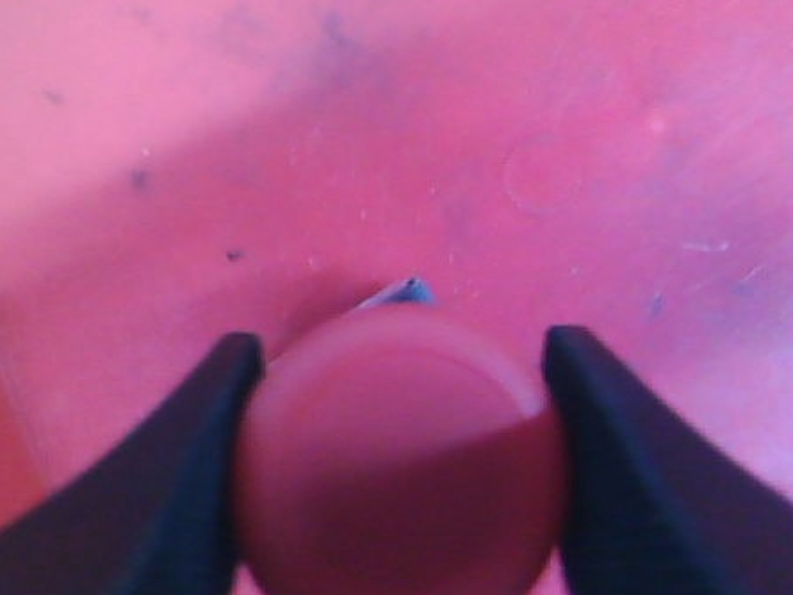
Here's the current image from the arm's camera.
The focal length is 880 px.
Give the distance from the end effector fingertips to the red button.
0.9 in.
